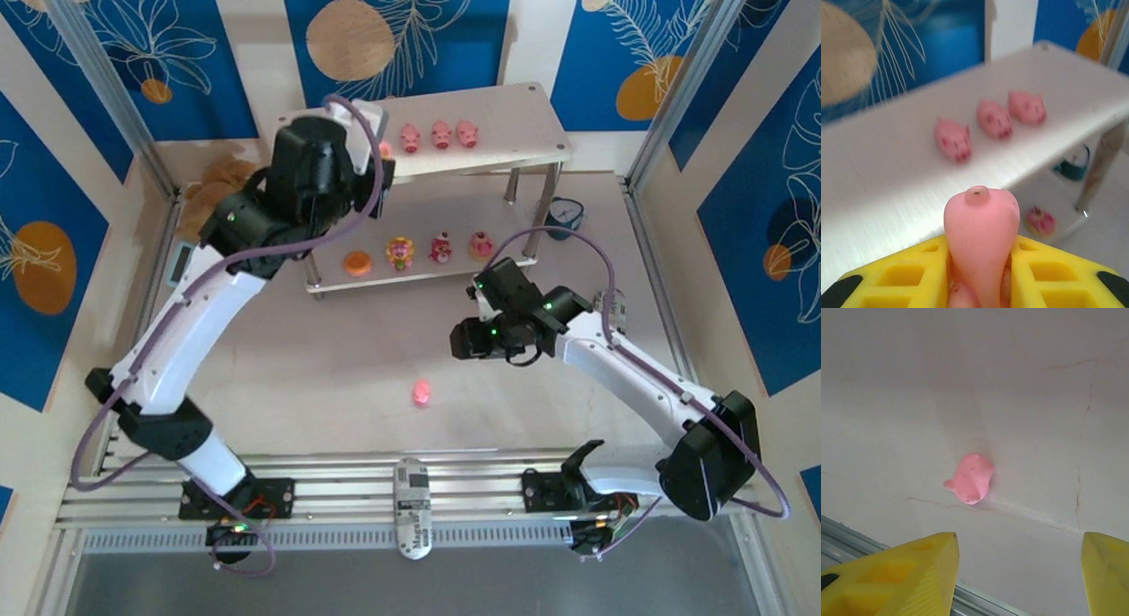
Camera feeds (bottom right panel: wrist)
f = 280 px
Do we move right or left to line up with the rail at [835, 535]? Looks like left.
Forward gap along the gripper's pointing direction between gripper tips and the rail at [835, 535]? 174 millimeters or so.
